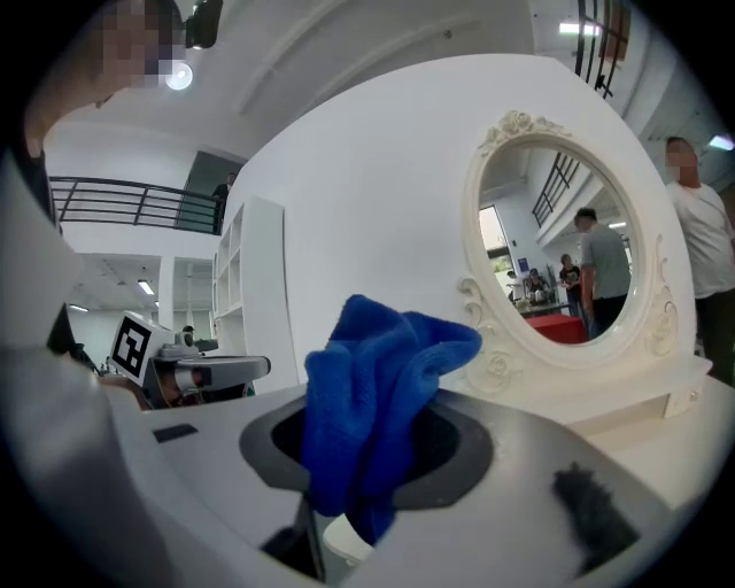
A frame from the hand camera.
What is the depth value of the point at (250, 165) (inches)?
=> 64.9
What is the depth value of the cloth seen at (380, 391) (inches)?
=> 3.0
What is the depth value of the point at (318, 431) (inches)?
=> 2.4
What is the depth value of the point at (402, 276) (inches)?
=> 21.6
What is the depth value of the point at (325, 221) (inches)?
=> 29.6
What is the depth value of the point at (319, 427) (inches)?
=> 2.5
